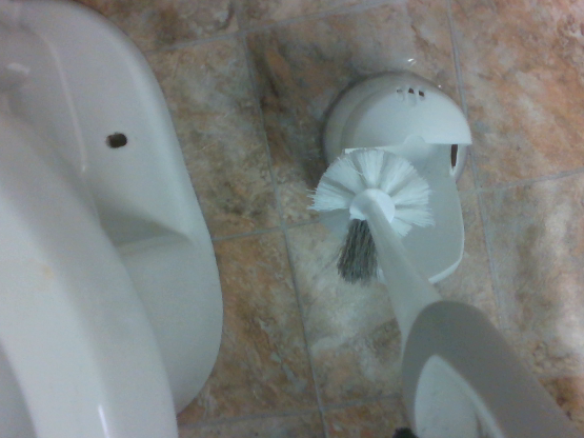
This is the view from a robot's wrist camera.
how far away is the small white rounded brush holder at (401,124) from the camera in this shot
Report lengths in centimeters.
Approx. 44.5 centimeters.
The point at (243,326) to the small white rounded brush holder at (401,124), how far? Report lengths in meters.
Approx. 0.318 meters.
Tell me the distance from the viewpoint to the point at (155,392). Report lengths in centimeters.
Approx. 32.4 centimeters.
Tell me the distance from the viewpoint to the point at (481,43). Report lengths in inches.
Approx. 23.8 inches.
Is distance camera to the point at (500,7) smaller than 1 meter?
Yes.
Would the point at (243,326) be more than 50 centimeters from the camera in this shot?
Yes.
